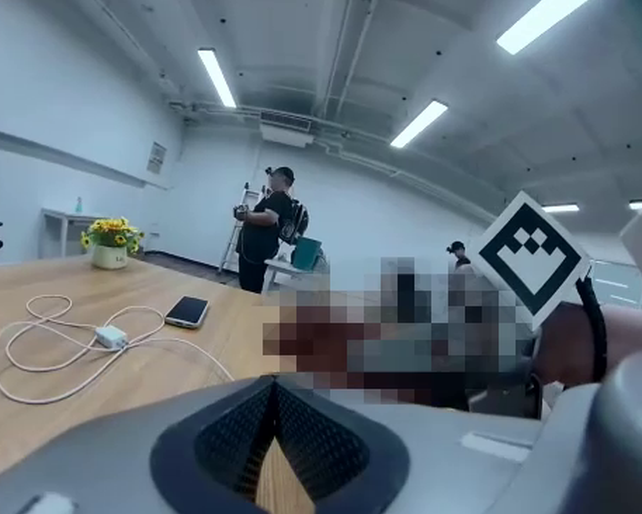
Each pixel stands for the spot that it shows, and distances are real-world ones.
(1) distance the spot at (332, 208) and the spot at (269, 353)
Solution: 3.94 metres
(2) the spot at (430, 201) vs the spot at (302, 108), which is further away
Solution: the spot at (430, 201)
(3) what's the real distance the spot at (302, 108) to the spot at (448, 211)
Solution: 3.70 metres
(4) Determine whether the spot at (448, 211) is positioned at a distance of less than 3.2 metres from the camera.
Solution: no
